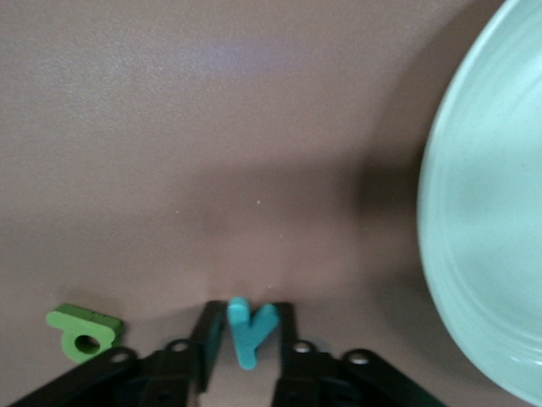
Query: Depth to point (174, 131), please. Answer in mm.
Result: Around 140 mm.
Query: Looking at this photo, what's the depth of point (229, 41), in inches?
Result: Maybe 5.2 in.
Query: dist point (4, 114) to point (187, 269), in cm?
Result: roughly 10.2 cm
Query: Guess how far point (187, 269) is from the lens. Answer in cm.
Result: It's roughly 15.3 cm from the lens.
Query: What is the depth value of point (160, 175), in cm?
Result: Around 14.4 cm.
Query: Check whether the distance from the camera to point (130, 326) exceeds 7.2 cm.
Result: yes
